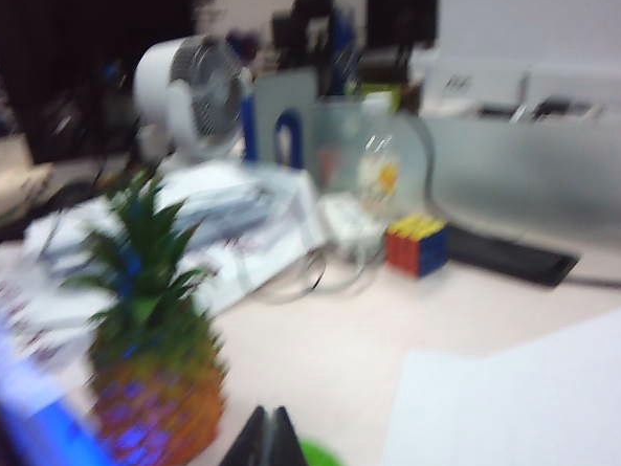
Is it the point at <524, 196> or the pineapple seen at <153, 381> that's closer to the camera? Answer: The pineapple seen at <153, 381>
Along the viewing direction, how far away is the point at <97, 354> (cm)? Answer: About 34.1 cm
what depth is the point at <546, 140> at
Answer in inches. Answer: About 26.3 in
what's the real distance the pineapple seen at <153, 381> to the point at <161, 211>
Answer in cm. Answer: About 11.8 cm
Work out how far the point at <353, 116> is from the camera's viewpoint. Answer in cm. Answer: About 87.0 cm
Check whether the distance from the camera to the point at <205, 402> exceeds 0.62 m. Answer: Nope
